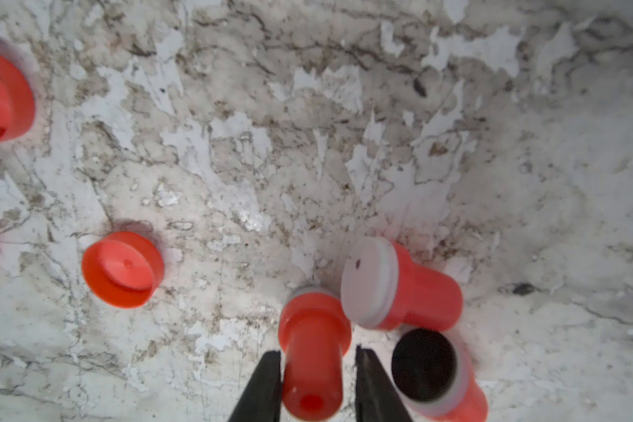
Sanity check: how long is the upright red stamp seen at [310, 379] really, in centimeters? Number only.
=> 3.8
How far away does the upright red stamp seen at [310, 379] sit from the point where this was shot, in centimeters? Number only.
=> 7.9
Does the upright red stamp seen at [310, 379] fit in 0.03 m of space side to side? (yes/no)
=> Yes
